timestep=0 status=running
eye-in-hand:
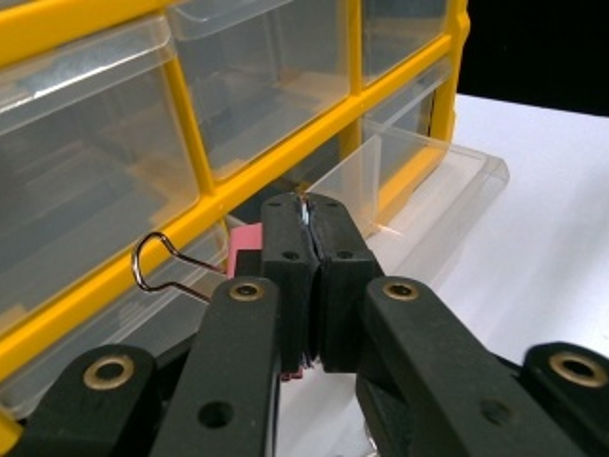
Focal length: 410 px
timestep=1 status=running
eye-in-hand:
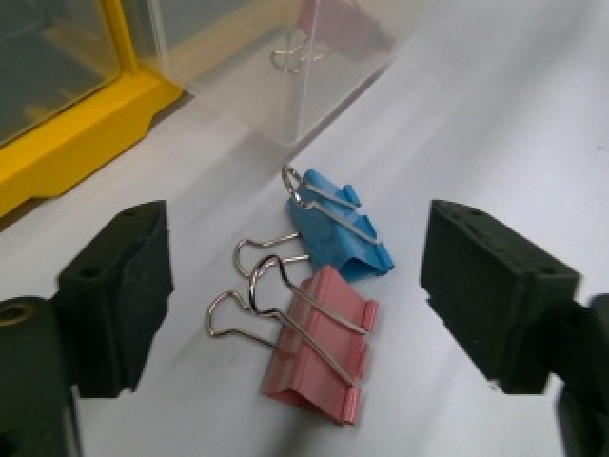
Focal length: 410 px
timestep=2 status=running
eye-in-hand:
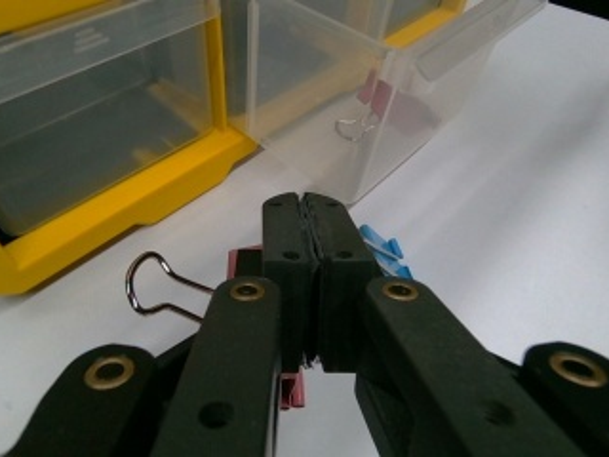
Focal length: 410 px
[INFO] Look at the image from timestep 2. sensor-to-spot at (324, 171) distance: 19.7cm
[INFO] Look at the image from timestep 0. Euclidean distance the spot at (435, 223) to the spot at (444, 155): 6.6cm
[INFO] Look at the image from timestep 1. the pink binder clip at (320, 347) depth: 12.4cm
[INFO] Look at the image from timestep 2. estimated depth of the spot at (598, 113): 31.7cm
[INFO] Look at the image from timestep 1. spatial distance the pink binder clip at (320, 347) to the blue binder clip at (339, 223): 4.5cm
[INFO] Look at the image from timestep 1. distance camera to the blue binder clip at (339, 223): 14.9cm
